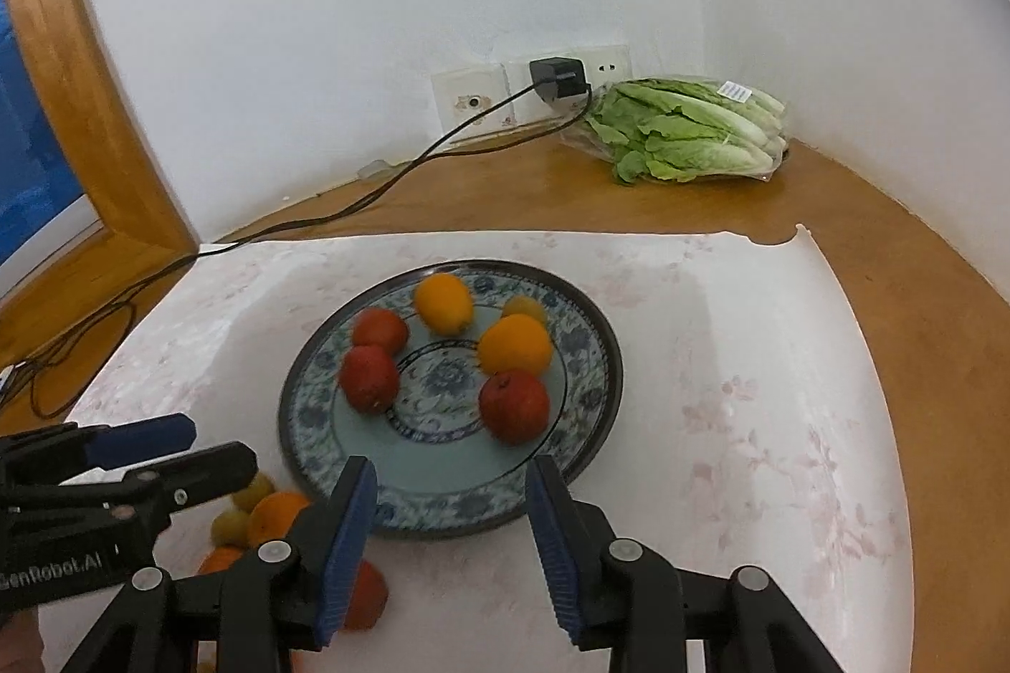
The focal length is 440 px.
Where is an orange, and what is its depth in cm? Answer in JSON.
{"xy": [517, 342], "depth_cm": 20.1}
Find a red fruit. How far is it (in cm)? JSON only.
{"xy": [514, 398], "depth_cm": 18.1}
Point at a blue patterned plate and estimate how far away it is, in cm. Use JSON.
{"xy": [446, 475], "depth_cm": 19.2}
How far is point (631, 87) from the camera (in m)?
0.35
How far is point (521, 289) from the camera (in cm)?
25.7
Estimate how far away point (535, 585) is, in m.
0.15
